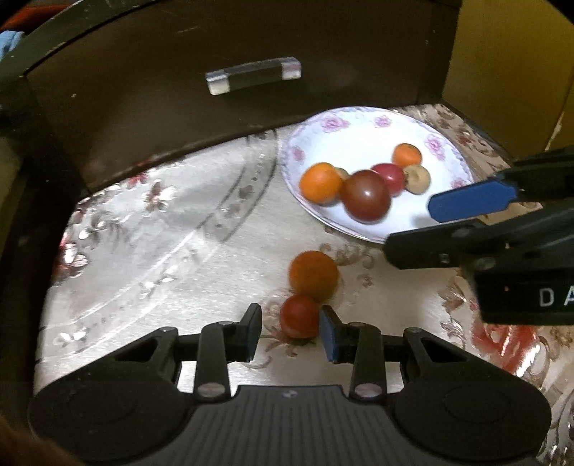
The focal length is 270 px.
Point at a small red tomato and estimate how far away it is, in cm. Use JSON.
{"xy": [300, 316], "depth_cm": 14.9}
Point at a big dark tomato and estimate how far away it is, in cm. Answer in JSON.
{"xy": [366, 196], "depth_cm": 18.9}
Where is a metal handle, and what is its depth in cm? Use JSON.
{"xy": [253, 74], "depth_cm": 21.1}
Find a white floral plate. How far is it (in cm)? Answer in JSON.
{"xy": [359, 143], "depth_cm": 26.4}
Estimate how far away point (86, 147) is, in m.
0.214
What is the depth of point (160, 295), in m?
0.197
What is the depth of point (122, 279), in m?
0.204
